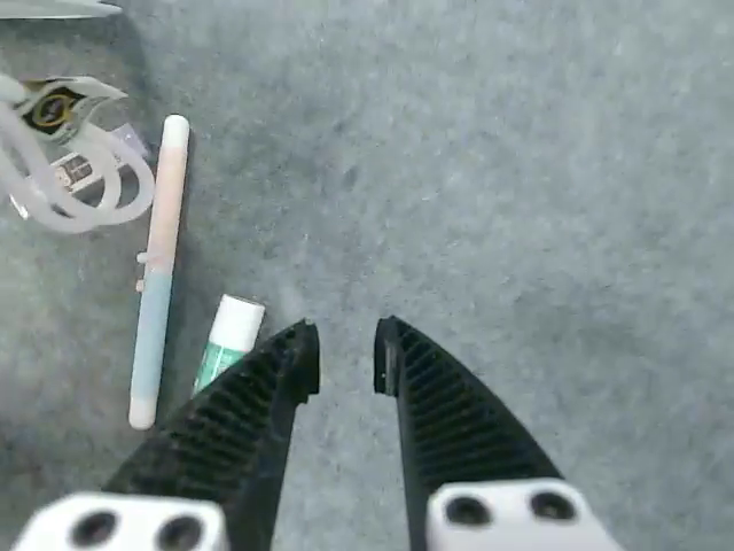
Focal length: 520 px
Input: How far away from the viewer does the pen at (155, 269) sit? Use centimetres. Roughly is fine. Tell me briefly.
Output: The range from the camera to the pen at (155, 269) is 23 centimetres.
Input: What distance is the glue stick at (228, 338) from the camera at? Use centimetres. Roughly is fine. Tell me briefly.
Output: The glue stick at (228, 338) sits 23 centimetres from the camera.
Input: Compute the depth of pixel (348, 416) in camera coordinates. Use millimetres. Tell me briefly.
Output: From where the picture was taken, pixel (348, 416) is about 243 millimetres away.
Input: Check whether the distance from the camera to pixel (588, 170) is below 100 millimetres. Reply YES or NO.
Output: NO.
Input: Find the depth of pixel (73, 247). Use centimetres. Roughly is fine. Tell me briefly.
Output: From the viewpoint of this photo, pixel (73, 247) is 24 centimetres away.
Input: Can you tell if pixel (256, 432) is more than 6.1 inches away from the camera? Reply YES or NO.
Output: NO.
